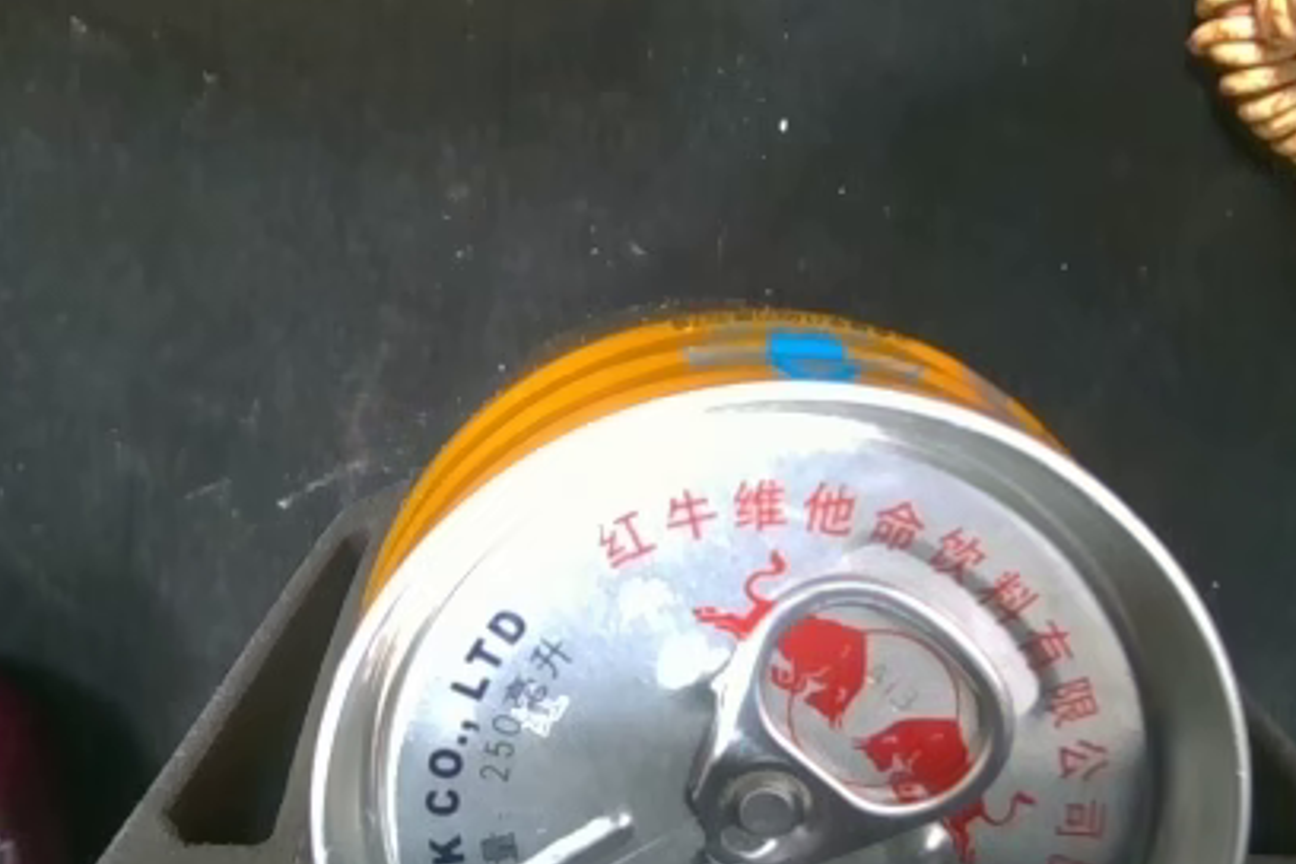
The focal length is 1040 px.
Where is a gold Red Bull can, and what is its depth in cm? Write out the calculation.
Location: (783, 738)
Edge pixels: (325, 716), (1240, 716)
Size in pixels = 1240 - 325 = 915 px
Physical size ≈ 6.5 cm
Distance = focal length · physical size / size in pixels = 1040 · 6.5 / 915 = 7.4 cm
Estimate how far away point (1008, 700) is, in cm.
7.4
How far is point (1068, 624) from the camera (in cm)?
7.4
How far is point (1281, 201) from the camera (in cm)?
13.3
